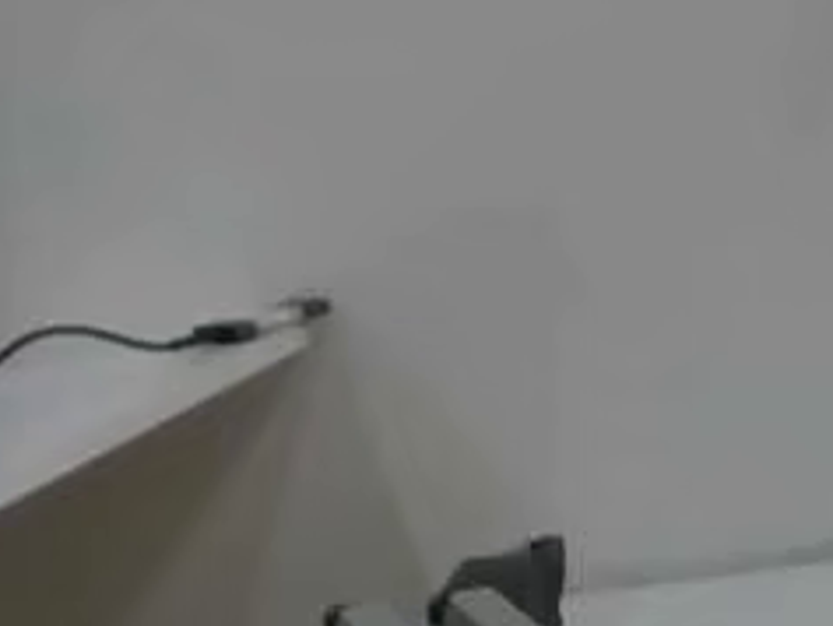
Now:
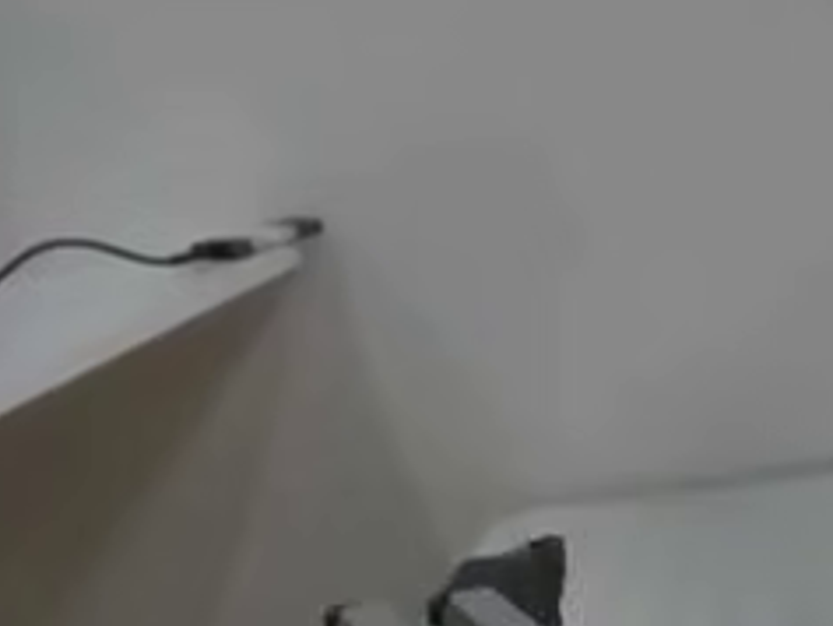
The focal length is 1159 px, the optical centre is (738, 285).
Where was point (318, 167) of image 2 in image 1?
[324, 245]
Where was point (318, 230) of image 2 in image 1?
[325, 310]
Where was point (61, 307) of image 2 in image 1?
[54, 399]
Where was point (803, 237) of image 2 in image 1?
[831, 306]
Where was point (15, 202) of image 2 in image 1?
[13, 288]
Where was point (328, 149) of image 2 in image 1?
[335, 226]
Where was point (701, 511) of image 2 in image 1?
[731, 599]
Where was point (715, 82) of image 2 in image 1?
[736, 147]
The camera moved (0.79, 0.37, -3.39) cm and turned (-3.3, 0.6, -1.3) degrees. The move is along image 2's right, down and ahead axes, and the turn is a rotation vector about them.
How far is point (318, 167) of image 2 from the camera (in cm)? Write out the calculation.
Match in image 1: (324, 245)
Lens distortion: small
Without the rotation = (324, 245) rotated by (3.3, -0.6, 1.3) degrees = (310, 168)
Disparity in x = 310 - 318 = -8 px, too small to triangulate
Estimated depth ≈ 75.0 cm
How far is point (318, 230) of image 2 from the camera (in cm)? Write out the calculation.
Match in image 1: (325, 310)
Lens distortion: small
Without the rotation = (325, 310) rotated by (3.3, -0.6, 1.3) degrees = (311, 234)
Disparity in x = 311 - 318 = -7 px, too small to triangulate
Estimated depth ≈ 74.8 cm
